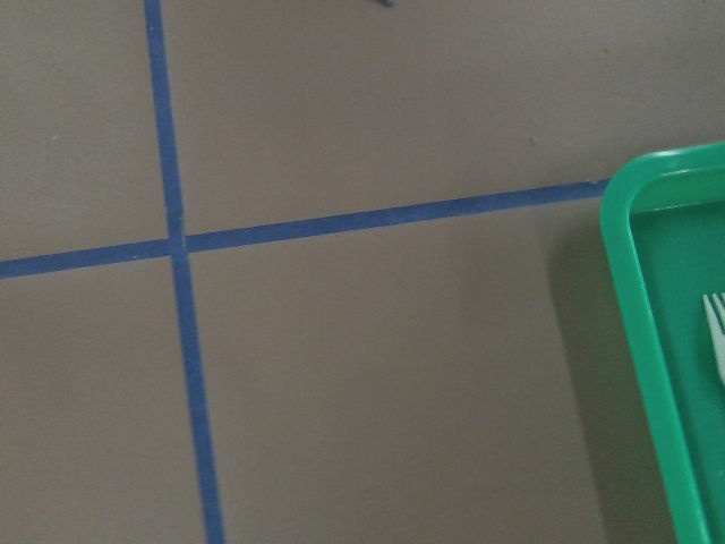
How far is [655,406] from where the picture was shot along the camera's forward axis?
252 mm

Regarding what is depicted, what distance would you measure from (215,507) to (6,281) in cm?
17.7

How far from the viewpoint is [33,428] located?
0.961 feet

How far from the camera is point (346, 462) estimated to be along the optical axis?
0.945ft

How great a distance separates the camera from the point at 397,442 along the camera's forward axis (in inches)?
11.37

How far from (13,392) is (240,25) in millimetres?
252

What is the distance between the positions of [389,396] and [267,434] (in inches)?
2.76

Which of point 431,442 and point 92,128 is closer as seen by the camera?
point 431,442

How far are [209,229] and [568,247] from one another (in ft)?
0.678

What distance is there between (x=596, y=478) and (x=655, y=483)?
3.2 cm

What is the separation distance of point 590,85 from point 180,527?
343 mm

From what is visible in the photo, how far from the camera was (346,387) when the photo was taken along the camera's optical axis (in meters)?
0.293

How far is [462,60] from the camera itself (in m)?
0.315

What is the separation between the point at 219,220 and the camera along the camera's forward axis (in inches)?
12.04

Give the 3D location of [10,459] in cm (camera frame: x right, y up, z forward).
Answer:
(-19.6, -10.3, 29.1)

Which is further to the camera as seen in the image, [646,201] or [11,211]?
[11,211]

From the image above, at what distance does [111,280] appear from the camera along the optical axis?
0.302 metres

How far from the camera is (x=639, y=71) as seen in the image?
0.311 metres

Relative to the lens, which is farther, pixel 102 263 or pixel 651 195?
pixel 102 263

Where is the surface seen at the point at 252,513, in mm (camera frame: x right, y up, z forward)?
(-60, -130, 286)

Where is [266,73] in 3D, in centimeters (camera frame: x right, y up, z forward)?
(-5.8, 12.1, 31.6)
